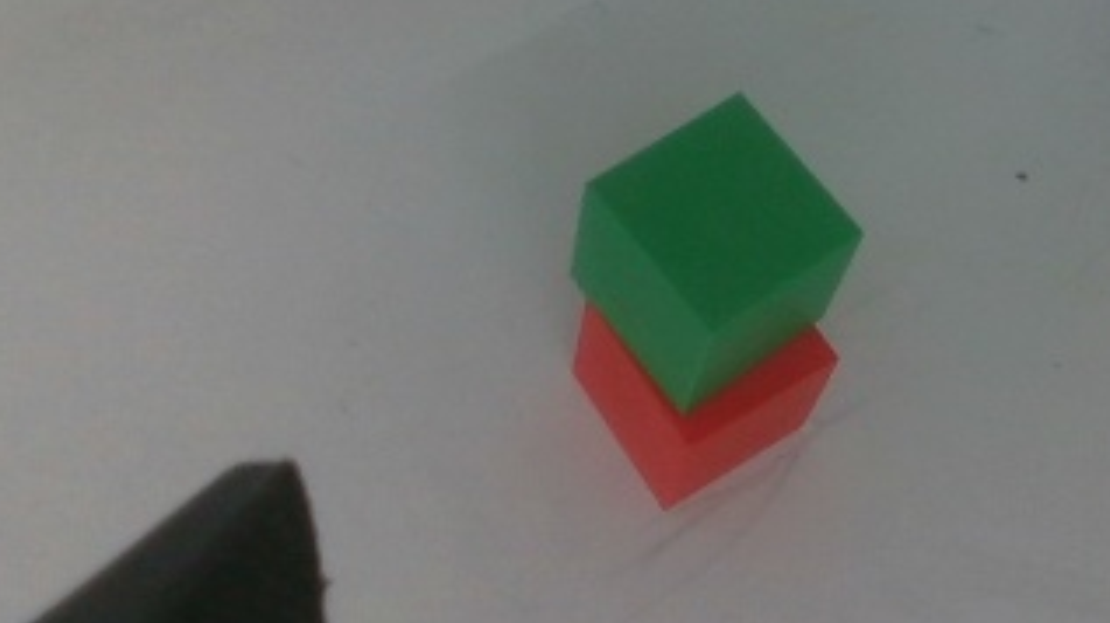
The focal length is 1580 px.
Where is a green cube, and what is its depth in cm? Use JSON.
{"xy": [719, 236], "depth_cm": 38.0}
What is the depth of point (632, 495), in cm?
46.1
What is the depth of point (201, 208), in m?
0.491
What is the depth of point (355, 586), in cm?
43.6
